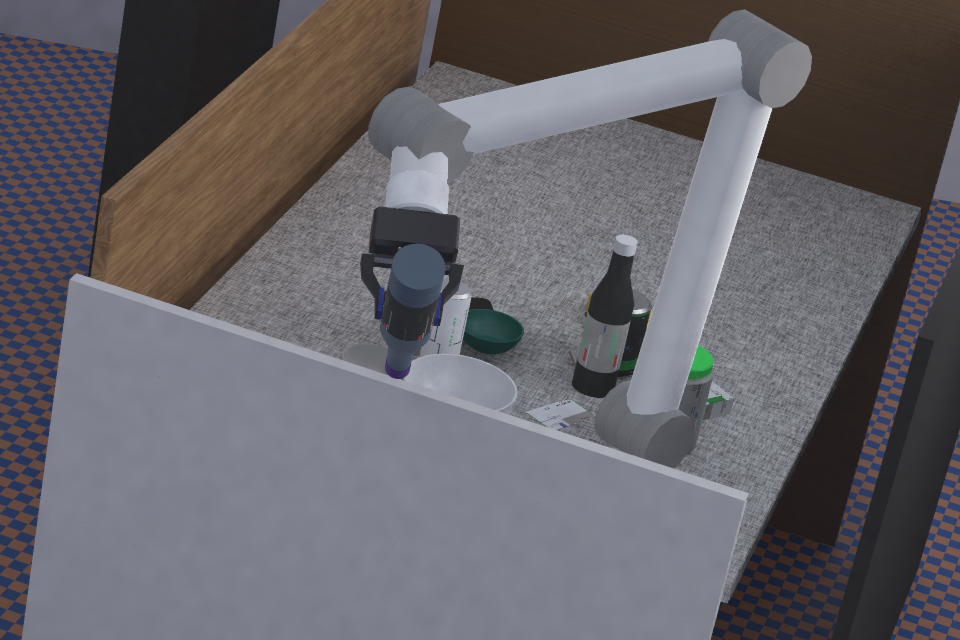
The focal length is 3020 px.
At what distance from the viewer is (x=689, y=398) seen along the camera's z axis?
4004 millimetres

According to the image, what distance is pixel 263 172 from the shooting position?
443.2 cm

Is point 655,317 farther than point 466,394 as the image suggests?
No

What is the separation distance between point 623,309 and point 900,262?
3.272 feet

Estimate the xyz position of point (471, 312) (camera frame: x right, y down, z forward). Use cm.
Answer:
(-1.2, -1.1, 424.2)

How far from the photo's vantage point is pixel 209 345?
12.042ft

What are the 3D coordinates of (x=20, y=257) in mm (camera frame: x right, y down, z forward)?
(-850, -116, 5593)

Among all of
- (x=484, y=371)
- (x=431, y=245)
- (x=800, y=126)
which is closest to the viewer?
(x=431, y=245)

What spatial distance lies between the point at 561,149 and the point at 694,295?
1.122m

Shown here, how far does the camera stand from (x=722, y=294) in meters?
4.504

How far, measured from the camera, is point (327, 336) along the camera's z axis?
4.172 metres

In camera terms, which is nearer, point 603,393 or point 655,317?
point 655,317

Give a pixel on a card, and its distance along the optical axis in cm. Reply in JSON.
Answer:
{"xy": [561, 414], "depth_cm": 409.8}

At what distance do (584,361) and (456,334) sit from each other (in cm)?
18.7

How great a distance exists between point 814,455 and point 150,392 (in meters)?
1.734

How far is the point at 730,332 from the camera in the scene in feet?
14.439

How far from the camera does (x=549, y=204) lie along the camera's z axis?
15.312ft

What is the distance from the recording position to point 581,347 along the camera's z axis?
4145mm
